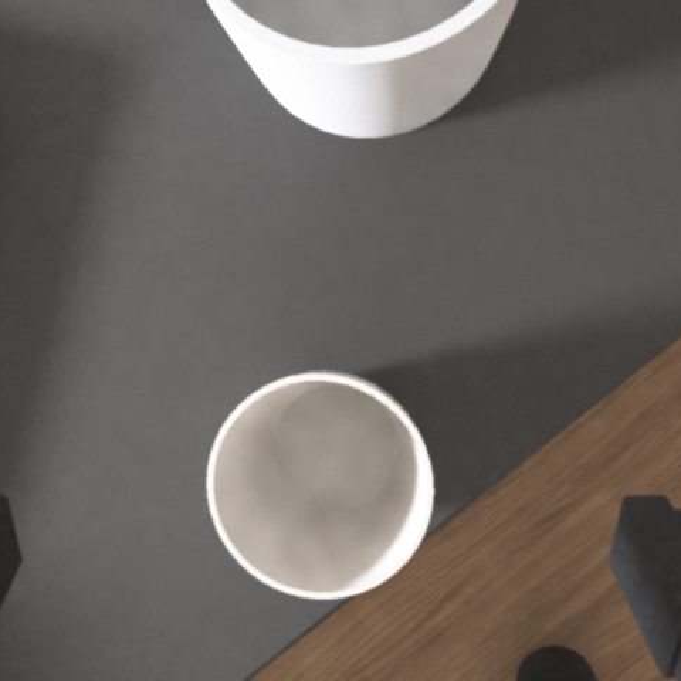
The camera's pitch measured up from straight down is 6°.
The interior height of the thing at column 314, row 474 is 5.4 centimeters.
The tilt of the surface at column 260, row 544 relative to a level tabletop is 85°.
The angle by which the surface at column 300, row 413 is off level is 0°.
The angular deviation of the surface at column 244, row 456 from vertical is 9°.
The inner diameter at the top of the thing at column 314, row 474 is 5.8 centimeters.
